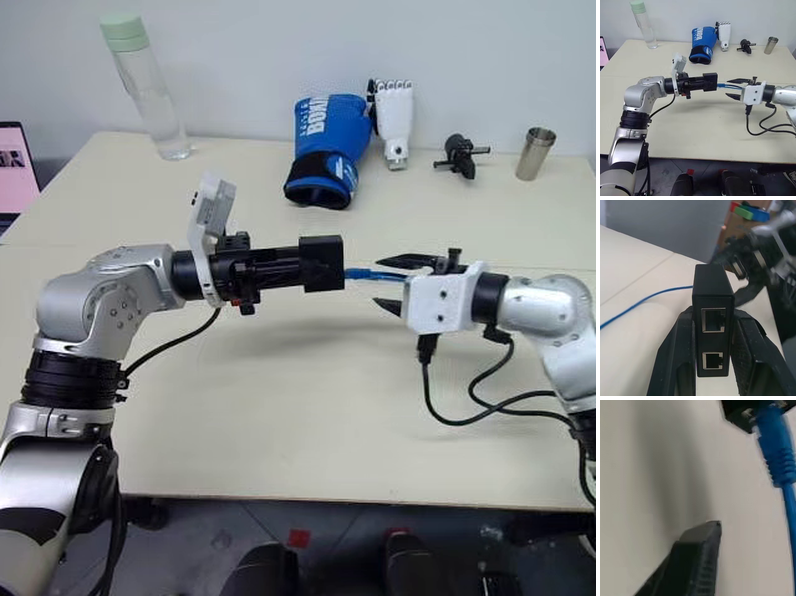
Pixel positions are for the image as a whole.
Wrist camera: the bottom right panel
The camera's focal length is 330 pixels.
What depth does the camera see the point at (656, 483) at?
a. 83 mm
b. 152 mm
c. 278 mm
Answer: c. 278 mm
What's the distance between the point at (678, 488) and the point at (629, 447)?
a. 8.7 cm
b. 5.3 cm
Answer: b. 5.3 cm
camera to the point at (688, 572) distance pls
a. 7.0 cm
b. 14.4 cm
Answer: a. 7.0 cm
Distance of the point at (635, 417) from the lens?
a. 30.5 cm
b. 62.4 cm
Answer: a. 30.5 cm
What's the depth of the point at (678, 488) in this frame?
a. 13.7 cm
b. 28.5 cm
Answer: b. 28.5 cm
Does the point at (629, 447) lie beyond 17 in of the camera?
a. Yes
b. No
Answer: b. No
